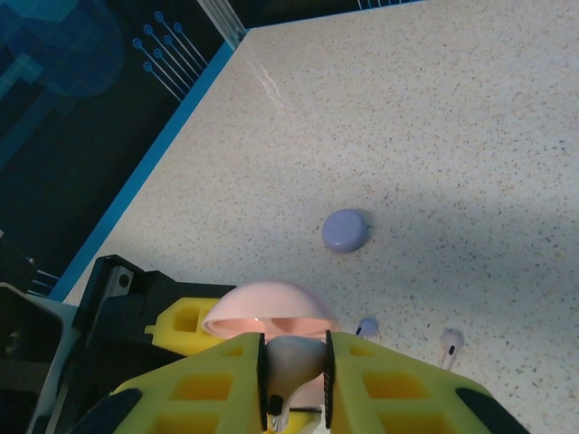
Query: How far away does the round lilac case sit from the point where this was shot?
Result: 37.7 cm
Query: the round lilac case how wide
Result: 4.9 cm
